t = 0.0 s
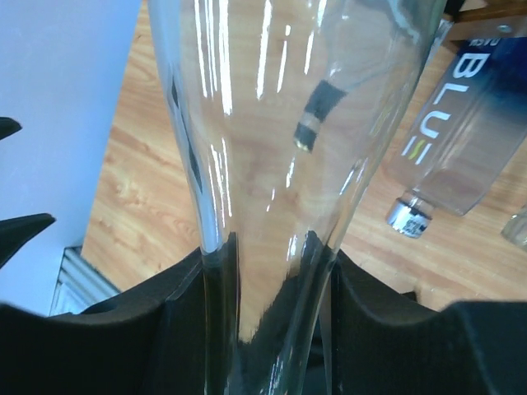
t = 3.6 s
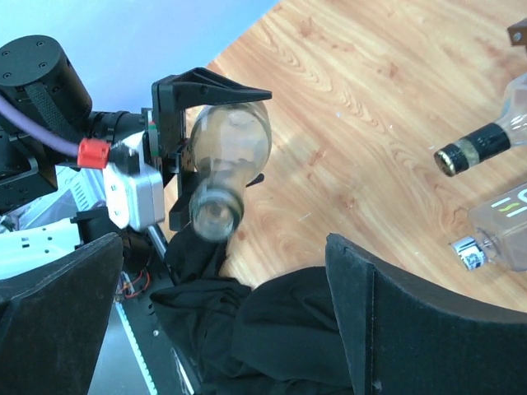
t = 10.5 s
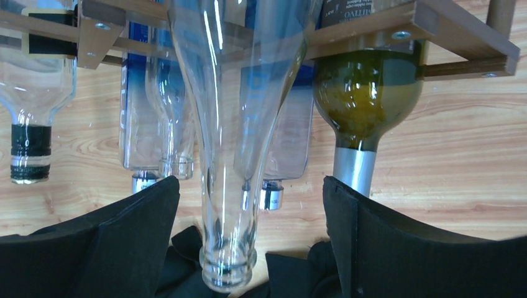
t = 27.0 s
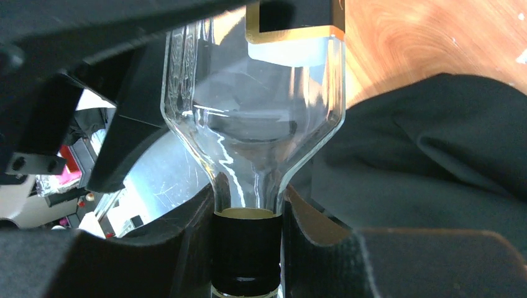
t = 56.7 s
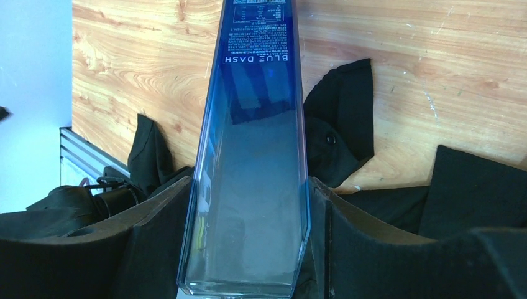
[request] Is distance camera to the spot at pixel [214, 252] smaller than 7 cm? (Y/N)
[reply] N.
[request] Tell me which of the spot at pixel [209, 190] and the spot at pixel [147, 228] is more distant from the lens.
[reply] spot at pixel [209, 190]
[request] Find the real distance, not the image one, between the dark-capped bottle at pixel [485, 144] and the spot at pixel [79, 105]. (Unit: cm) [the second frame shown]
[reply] 36
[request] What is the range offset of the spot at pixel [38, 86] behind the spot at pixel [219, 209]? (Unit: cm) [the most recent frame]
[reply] 44
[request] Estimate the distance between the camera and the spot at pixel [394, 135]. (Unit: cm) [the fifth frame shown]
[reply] 25
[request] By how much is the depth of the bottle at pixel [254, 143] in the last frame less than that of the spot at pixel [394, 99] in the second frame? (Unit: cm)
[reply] 41
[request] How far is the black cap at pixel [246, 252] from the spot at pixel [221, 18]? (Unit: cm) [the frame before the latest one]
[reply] 8
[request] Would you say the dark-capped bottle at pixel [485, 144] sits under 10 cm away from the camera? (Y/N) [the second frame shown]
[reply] N.
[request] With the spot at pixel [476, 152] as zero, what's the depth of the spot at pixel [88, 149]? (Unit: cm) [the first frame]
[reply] 45
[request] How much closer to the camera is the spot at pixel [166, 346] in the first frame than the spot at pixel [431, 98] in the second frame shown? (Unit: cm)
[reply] 46
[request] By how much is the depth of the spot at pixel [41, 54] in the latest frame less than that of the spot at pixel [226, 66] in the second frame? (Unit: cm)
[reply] 15
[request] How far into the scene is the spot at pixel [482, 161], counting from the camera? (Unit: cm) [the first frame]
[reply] 26
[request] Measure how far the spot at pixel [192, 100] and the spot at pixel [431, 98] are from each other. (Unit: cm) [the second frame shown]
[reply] 39
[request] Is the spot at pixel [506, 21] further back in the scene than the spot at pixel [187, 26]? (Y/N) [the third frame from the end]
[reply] Y.
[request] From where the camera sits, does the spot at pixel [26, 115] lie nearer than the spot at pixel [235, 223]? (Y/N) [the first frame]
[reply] N.
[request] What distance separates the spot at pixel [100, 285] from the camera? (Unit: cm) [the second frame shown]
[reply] 12
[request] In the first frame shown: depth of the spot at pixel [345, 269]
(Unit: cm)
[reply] 10
